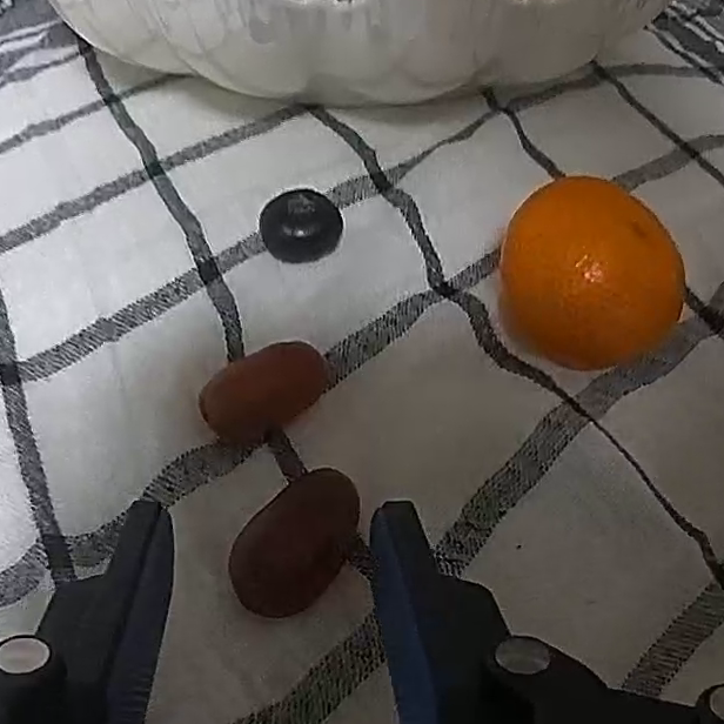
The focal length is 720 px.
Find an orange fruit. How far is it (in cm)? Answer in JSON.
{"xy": [588, 262], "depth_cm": 14.4}
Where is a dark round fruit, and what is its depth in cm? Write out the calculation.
Location: (301, 225)
Endpoints: (264, 244), (337, 207)
Apparent size = √((337 − 264)² + (244 − 207)²) = 82 px
True size ≈ 2.2 cm
Distance from the camera = focal length × true size / apparent size = 720 × 2.2 / 82 = 19.3 cm
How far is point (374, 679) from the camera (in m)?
0.123
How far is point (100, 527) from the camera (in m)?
0.147
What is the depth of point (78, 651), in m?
0.077
